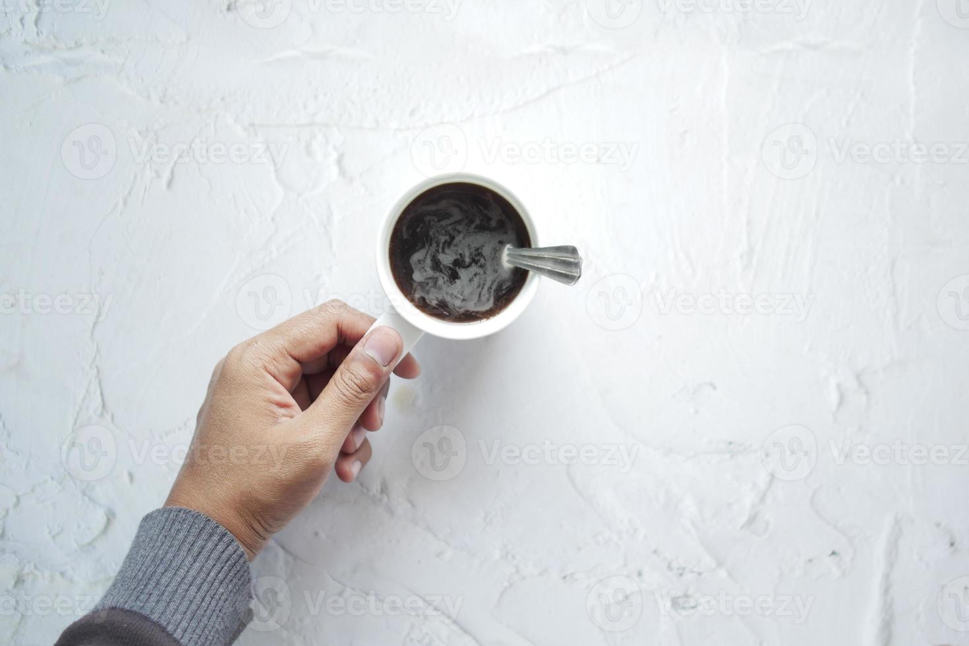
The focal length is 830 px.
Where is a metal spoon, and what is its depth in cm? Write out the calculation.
Position in the image: (548, 262)
Edges: (505, 254), (581, 268)
Size in pixels = √((581 - 505)² + (268 - 254)²) = 77 px
Real size ≈ 3.5 cm
Distance from the camera = focal length · real size / size in pixels = 830 · 3.5 / 77 = 37.7 cm
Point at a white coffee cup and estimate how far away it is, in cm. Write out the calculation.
Position in the image: (426, 322)
Edges: (403, 354), (486, 178)
Size in pixels = √((486 - 403)² + (354 - 178)²) = 195 px
Real size ≈ 9.2 cm
Distance from the camera = focal length · real size / size in pixels = 830 · 9.2 / 195 = 39.2 cm
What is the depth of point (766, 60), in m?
0.466
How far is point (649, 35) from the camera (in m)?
0.466
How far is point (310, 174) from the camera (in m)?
0.462
